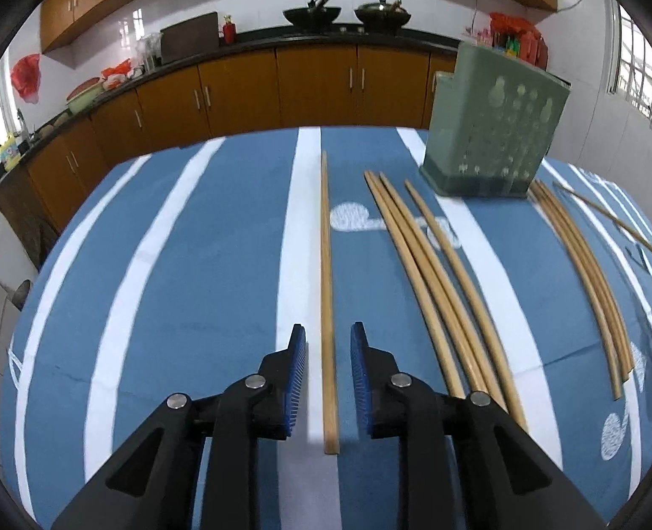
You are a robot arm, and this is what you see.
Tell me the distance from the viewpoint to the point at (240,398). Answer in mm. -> 68 millimetres or so.
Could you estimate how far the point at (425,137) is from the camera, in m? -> 0.304 metres.
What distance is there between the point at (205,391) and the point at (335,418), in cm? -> 6.7 centimetres
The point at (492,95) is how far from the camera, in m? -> Maybe 0.136 metres.
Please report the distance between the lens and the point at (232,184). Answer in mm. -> It's about 233 millimetres away.
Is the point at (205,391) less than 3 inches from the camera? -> Nope.
